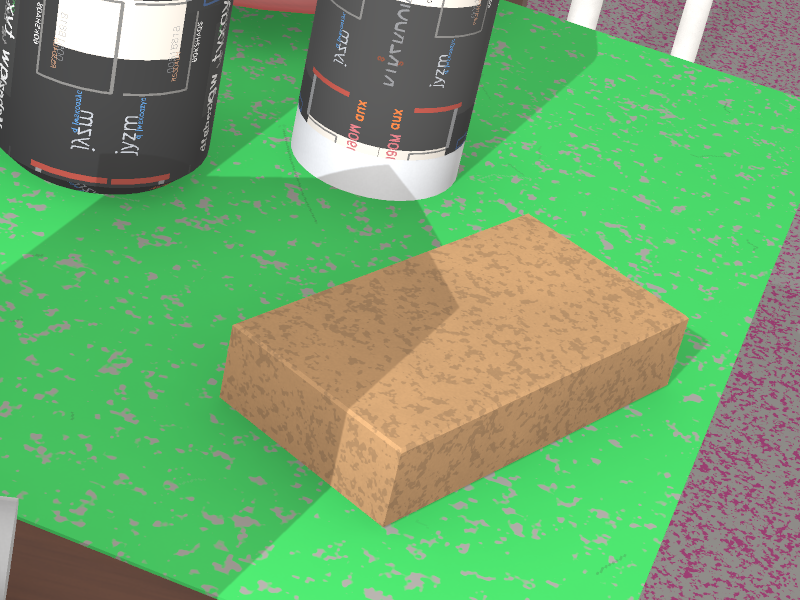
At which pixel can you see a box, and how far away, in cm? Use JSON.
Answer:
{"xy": [449, 364], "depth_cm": 52.6}

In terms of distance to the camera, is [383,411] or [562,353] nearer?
[383,411]

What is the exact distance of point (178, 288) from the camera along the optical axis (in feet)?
1.89

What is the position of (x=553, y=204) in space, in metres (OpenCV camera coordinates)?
(0.050, -0.031, 0.661)

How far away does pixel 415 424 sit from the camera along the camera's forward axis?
501 millimetres

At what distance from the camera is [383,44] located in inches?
24.12

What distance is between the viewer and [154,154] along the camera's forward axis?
0.60m

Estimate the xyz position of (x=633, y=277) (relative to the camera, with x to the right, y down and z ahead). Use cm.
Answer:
(7.3, -0.7, 63.1)

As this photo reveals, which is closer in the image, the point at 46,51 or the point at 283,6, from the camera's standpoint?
the point at 46,51

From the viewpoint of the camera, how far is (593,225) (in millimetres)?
654

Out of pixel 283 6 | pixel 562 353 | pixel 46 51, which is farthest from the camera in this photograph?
pixel 283 6

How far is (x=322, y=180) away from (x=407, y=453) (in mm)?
170

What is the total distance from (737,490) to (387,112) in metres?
1.12

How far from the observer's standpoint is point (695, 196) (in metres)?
0.68

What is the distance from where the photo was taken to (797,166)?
0.72 metres

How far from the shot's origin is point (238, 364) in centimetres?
52.6

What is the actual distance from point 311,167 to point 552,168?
87 mm

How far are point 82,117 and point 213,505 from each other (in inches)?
5.74
